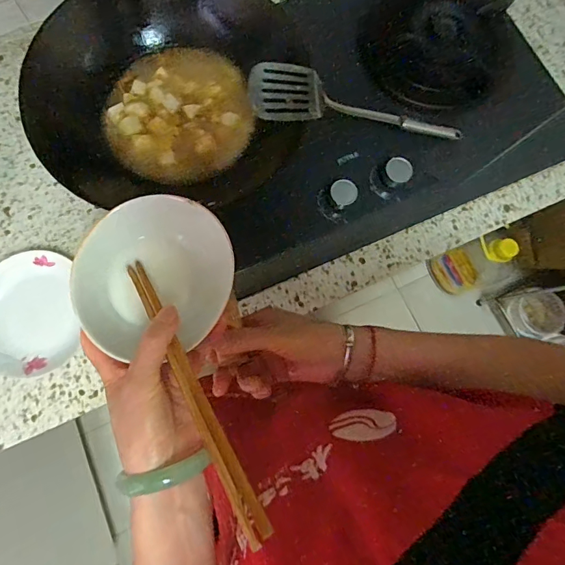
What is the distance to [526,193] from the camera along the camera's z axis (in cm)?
67.2

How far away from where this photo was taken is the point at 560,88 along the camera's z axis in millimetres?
695

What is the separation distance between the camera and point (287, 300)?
2.031 feet

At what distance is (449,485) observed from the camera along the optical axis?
0.841 ft

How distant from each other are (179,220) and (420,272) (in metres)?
1.204

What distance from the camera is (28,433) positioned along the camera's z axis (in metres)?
0.563

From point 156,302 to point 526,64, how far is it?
2.340 ft

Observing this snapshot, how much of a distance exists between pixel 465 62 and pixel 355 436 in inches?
24.71

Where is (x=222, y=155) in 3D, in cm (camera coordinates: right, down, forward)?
(-8.2, -17.5, 55.0)

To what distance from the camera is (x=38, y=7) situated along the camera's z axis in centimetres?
57.8

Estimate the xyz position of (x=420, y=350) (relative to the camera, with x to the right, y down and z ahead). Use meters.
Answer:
(0.124, 0.059, 0.406)

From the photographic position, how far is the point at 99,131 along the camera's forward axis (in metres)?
0.529

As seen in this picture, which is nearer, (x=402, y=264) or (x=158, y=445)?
(x=158, y=445)

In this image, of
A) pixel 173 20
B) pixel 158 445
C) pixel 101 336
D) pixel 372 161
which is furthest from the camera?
pixel 372 161

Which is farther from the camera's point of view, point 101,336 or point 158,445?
point 101,336

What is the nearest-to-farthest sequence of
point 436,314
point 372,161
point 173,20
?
point 173,20
point 372,161
point 436,314

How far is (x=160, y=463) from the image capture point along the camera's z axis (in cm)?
28.7

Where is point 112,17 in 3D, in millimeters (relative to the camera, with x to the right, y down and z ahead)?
(-231, -361, 514)

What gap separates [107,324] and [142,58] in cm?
42.5

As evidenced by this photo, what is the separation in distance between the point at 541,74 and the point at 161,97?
613 millimetres

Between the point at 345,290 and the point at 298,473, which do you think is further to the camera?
the point at 345,290

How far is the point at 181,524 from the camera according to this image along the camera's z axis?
0.300m

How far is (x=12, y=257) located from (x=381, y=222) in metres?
0.549
